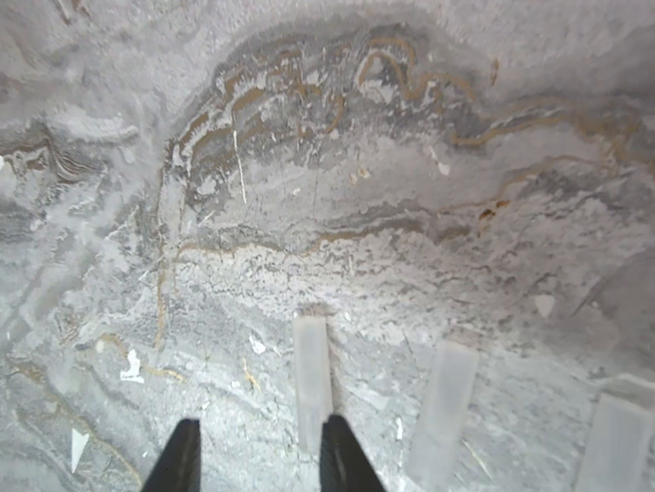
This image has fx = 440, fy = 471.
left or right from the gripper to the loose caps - Right.
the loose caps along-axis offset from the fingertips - 4.6 centimeters.
